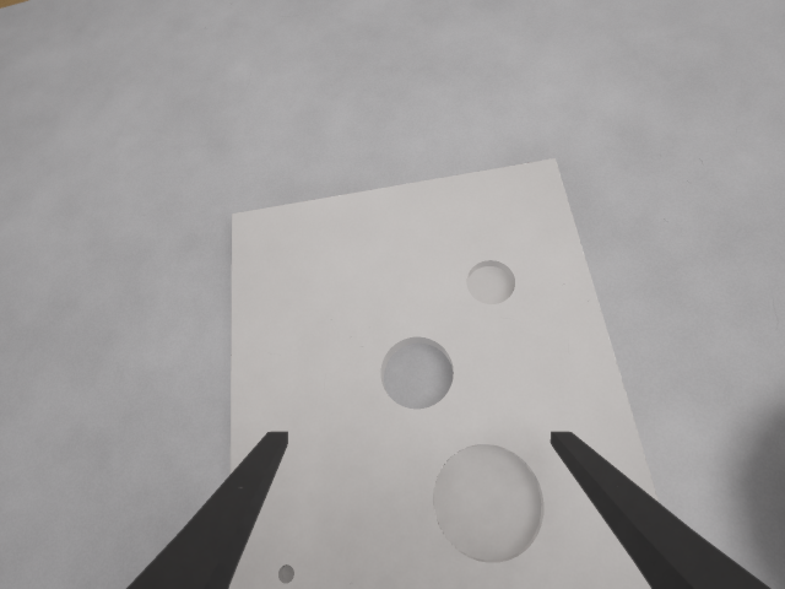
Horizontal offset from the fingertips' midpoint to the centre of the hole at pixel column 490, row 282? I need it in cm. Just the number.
6
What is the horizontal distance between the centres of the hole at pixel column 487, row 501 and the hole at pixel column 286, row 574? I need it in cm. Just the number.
7
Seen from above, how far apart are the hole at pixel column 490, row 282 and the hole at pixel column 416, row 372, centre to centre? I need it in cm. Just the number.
4
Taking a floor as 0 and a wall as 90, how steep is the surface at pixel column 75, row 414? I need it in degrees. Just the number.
0
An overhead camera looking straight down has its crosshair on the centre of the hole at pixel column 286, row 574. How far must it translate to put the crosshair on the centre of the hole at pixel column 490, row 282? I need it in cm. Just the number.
12
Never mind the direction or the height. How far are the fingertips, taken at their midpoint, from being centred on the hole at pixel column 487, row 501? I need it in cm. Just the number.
3
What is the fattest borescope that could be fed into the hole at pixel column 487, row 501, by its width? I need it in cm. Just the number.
3
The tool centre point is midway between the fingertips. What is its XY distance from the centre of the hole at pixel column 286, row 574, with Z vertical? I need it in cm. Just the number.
6
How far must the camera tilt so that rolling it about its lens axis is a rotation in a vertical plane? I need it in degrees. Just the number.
68
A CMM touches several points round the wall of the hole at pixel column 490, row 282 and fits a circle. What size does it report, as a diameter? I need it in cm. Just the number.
2
